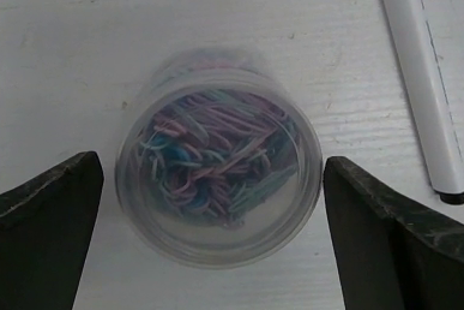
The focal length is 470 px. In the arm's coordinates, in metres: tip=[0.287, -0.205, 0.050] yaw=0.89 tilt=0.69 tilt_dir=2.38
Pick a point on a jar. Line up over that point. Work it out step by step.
Jar: at (220, 176)
Going straight down, the gripper lands at: (210, 165)
Offset right in the picture: about 0.003 m
Offset up in the picture: about -0.002 m
Picture right, in the arm's axes = (cos(yaw), sin(yaw)) = (cos(0.89), sin(0.89)) = (0.629, 0.777)
Picture up, in the arm's axes = (-sin(yaw), cos(yaw)) = (-0.777, 0.629)
Move = offset right * picture right + offset up * picture up = 0.003 * (0.629, 0.777) + (-0.002) * (-0.777, 0.629) = (0.003, 0.001) m
New position = tip + move = (0.287, -0.205) + (0.003, 0.001) = (0.290, -0.204) m
Length of the move = sqrt(0.003^2 + 0.001^2) = 0.003 m
Lined up before moving (within 0.02 m)? 0.003 < 0.02, so yes
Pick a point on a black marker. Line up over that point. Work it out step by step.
Black marker: at (416, 48)
Going straight down, the gripper lands at: (210, 165)
Offset right in the picture: about 0.078 m
Offset up in the picture: about 0.035 m
Picture right, in the arm's axes = (cos(yaw), sin(yaw)) = (cos(0.89), sin(0.89)) = (0.629, 0.777)
Picture up, in the arm's axes = (-sin(yaw), cos(yaw)) = (-0.777, 0.629)
Move = offset right * picture right + offset up * picture up = 0.078 * (0.629, 0.777) + 0.035 * (-0.777, 0.629) = (0.022, 0.083) m
New position = tip + move = (0.287, -0.205) + (0.022, 0.083) = (0.309, -0.122) m
Length of the move = sqrt(0.022^2 + 0.083^2) = 0.086 m
Lined up before moving (within 0.02 m)? 0.086 >= 0.02, so no
